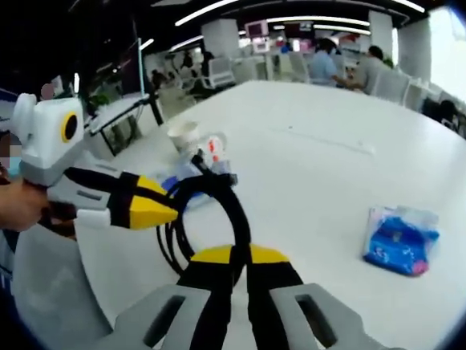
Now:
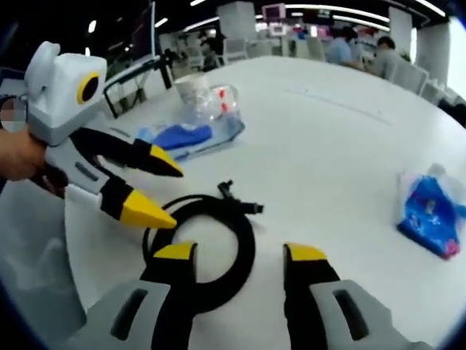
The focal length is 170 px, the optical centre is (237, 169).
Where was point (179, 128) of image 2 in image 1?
[176, 180]
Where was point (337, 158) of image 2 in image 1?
[313, 204]
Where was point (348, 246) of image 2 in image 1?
[318, 277]
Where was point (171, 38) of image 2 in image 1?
[157, 59]
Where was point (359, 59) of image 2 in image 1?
[342, 68]
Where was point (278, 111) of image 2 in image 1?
[263, 158]
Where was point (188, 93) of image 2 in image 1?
[182, 146]
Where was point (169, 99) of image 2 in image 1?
[163, 141]
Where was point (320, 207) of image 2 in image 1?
[297, 249]
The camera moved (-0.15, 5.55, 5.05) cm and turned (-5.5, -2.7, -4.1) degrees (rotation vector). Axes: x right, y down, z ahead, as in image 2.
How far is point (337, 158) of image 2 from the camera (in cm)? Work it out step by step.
Same point in image 1: (313, 204)
Lens distortion: too large to triangulate
Depth by eye: about 19.8 cm
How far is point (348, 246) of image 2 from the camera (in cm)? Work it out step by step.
Same point in image 1: (318, 277)
Lens distortion: too large to triangulate
Depth by eye: about 11.9 cm
